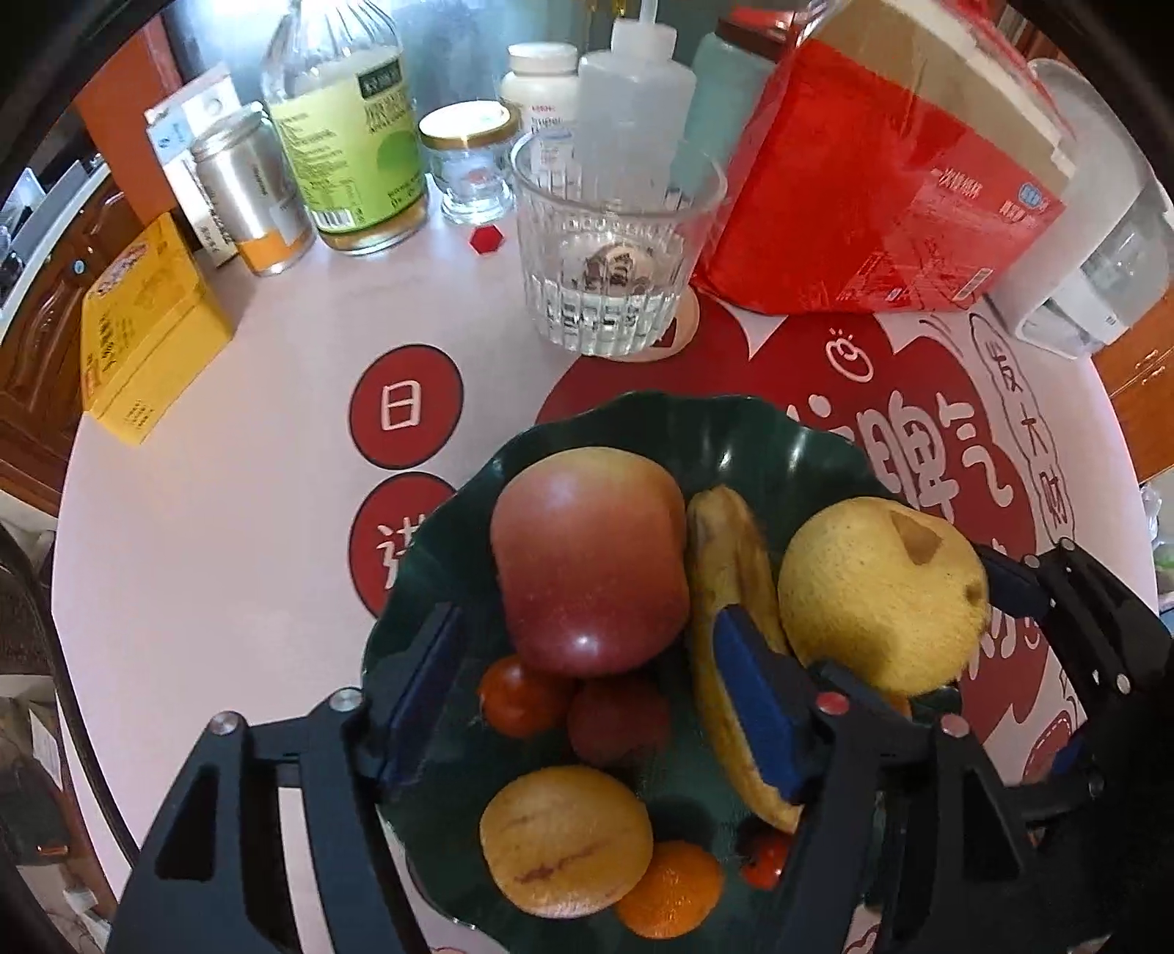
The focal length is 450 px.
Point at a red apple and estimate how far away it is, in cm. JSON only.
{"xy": [588, 528], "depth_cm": 10.8}
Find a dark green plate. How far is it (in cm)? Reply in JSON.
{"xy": [789, 468], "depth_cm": 16.6}
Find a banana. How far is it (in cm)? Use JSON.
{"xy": [727, 564], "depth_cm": 13.5}
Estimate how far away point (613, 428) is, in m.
0.163
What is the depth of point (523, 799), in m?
0.104
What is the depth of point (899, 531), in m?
0.105
